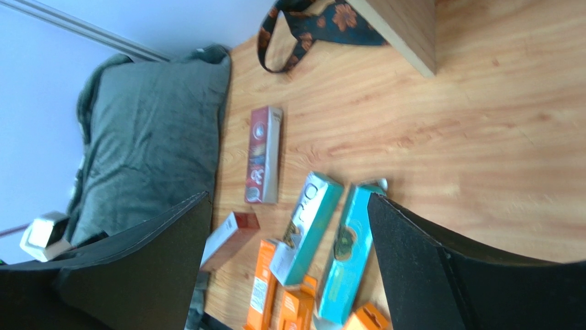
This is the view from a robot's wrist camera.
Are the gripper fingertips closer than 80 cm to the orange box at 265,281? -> Yes
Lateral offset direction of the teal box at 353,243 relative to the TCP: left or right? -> Right
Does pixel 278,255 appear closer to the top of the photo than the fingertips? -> No
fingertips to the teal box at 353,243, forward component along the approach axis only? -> 86 mm
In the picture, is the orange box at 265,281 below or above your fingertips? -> Below
